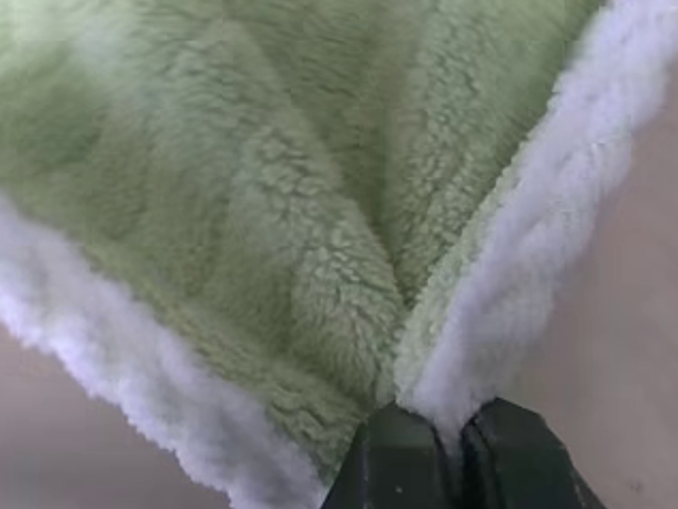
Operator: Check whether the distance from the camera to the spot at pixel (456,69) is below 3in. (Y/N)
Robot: N.
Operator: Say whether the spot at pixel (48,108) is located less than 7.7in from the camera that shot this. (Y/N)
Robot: Y.
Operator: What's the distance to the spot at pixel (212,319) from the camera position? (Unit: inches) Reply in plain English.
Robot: About 3.8in from the camera.
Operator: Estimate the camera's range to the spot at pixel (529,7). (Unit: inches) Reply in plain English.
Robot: About 4.3in.
